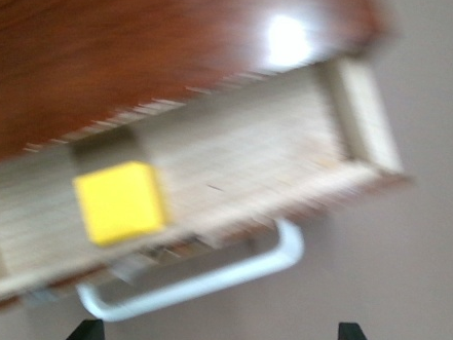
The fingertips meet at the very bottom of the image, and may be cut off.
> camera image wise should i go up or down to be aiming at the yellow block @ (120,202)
Up
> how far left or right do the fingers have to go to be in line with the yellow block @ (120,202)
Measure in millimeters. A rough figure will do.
Left 78 mm
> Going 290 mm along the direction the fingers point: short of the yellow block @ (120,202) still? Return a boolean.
False
